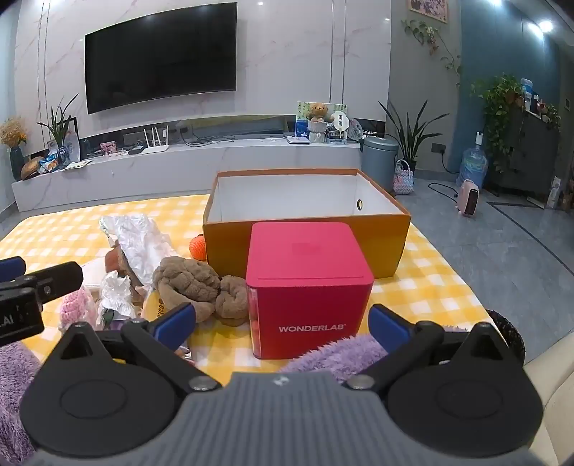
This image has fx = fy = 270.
**Which has more distance from the camera: pixel (372,267) or pixel (415,180)? Return JSON.**
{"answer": "pixel (415,180)"}

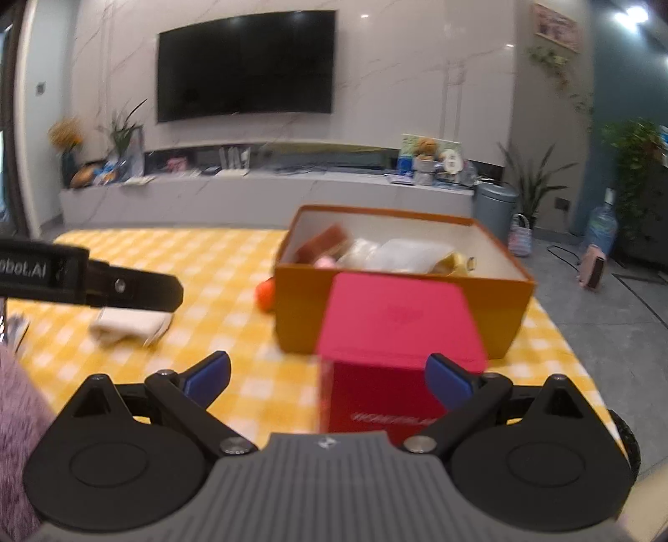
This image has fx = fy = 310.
**Which has more distance from the camera: pixel (497,212) or pixel (277,184)? Return JSON.**
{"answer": "pixel (277,184)"}

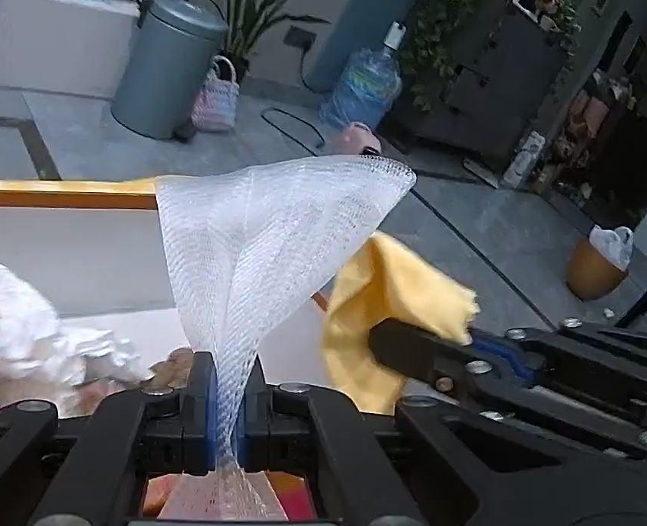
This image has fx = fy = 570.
**Which has more distance from the camera: pixel (437,254) or pixel (42,395)? Return JSON.**
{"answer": "pixel (437,254)"}

